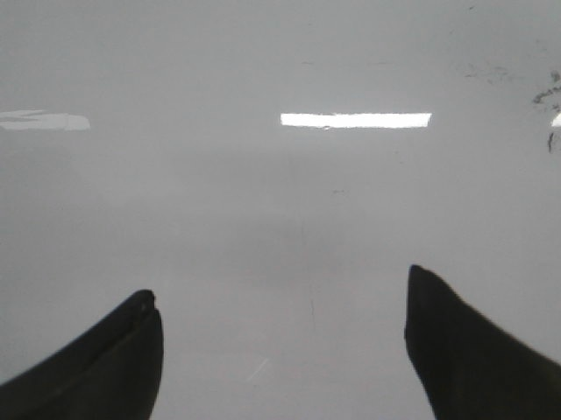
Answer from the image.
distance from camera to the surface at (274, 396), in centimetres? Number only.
37.4
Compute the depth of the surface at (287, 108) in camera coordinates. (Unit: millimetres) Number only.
336
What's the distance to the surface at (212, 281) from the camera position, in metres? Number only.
0.363
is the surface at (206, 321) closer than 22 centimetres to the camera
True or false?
False.
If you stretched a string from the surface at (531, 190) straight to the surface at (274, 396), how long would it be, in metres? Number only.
0.267
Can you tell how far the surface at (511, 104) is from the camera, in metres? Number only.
0.323
